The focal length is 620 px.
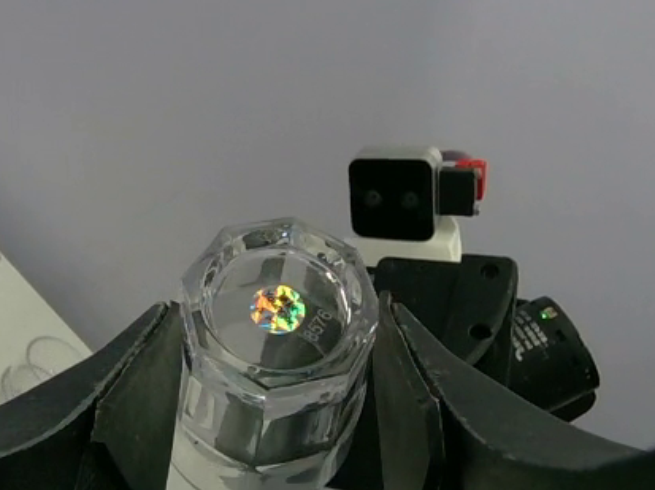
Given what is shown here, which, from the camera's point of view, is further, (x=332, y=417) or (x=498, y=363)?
(x=498, y=363)

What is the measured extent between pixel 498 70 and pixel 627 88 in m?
0.133

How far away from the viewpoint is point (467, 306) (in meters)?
0.242

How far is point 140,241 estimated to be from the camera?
757mm

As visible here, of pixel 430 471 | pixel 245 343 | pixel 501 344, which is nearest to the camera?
pixel 430 471

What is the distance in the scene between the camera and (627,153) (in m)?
0.665

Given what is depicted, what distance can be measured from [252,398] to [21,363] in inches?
22.64

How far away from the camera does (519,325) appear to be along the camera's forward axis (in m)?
0.326

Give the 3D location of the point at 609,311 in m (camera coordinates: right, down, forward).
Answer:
(0.316, 0.075, 0.700)

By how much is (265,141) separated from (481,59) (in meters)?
0.255

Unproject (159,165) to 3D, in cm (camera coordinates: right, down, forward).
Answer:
(-20.2, -9.5, 73.8)

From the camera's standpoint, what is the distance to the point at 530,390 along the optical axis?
1.026 ft

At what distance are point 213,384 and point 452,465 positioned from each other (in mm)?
86

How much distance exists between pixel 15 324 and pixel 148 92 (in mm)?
301

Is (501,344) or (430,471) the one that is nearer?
(430,471)

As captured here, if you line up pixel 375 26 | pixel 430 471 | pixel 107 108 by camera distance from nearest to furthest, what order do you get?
pixel 430 471 → pixel 375 26 → pixel 107 108

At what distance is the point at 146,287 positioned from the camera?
76.7 centimetres

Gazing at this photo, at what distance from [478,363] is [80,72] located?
660mm

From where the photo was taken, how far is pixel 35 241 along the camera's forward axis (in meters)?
0.769

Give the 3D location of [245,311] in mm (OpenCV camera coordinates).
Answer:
(-19, 15, 140)

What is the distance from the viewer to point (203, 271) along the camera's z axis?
5.75 inches

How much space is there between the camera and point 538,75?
0.664 m

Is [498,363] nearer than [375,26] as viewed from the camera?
Yes
